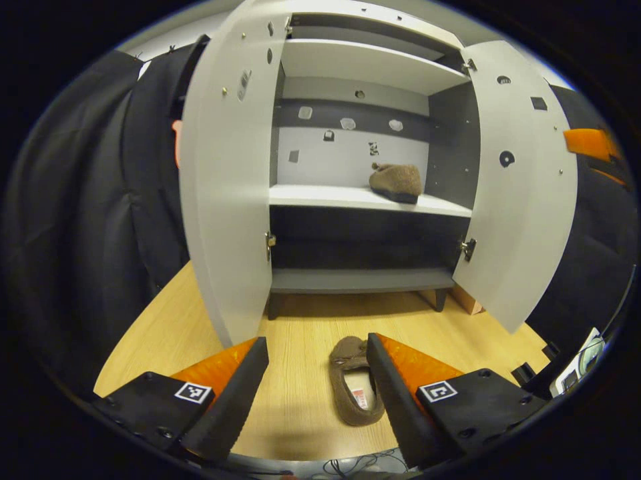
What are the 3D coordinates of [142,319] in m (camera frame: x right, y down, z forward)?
(-0.464, 0.235, 0.374)

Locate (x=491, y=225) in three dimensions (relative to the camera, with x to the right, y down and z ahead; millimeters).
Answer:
(384, -40, 367)

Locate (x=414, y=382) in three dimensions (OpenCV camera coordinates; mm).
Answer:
(47, 79, 75)

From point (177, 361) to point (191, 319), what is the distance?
0.15 m

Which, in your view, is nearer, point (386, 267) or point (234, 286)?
point (234, 286)

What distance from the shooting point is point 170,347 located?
32.5cm

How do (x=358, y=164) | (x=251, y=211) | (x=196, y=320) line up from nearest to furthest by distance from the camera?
(x=251, y=211), (x=196, y=320), (x=358, y=164)

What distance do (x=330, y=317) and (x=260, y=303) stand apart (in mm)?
256

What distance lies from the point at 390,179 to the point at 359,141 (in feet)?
1.16

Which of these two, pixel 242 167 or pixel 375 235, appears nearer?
pixel 242 167

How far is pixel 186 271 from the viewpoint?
646 mm

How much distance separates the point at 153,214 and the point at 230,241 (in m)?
0.98

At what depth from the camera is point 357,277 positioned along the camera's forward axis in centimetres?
50.7

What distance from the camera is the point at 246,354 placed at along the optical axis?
117mm

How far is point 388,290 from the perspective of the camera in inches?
18.29

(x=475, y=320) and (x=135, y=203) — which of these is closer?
(x=475, y=320)

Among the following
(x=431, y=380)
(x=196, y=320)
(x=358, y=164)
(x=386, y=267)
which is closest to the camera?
(x=431, y=380)

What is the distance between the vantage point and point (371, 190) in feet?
1.83

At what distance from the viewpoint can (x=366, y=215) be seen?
0.74 m

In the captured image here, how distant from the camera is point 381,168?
1.596 ft

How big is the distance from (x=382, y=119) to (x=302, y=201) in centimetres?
52.8

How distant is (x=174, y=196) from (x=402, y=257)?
103.5 centimetres

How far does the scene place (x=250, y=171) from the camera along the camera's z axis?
0.835 ft
